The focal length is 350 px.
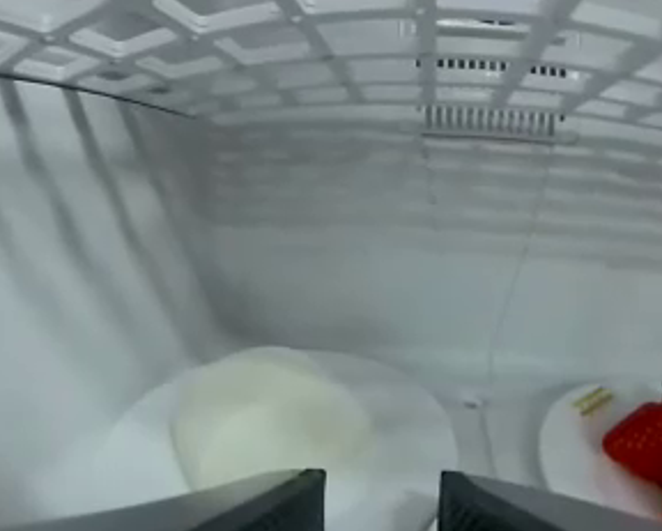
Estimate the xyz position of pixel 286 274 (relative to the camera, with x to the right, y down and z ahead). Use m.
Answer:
(-0.030, 0.006, 0.229)

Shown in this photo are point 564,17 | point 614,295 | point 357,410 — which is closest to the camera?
point 564,17

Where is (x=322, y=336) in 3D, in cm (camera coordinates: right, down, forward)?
(-0.6, 4.8, 23.0)

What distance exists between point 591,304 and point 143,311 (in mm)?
261

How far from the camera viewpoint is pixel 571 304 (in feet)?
0.60

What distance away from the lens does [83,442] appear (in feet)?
0.43

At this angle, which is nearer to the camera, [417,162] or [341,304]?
[417,162]

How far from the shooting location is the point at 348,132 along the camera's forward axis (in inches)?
8.05

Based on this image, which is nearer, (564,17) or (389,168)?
(564,17)

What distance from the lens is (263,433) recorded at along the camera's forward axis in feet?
0.40

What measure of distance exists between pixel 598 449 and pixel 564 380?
0.08 meters

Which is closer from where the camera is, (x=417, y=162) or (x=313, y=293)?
(x=417, y=162)

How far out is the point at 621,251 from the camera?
168mm

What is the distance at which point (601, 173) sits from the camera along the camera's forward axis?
0.17 metres

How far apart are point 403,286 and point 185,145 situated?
0.16 m

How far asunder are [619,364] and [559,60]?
0.19 m

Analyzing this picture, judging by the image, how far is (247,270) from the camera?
23.5 cm

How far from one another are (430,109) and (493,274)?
0.343 ft

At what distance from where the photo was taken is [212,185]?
0.23m

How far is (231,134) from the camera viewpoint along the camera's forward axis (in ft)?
0.72

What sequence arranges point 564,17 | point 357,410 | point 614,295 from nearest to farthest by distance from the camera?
1. point 564,17
2. point 357,410
3. point 614,295

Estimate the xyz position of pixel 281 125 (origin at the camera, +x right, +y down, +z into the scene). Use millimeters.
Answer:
(-32, -87, 212)

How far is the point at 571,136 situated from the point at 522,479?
18.4cm
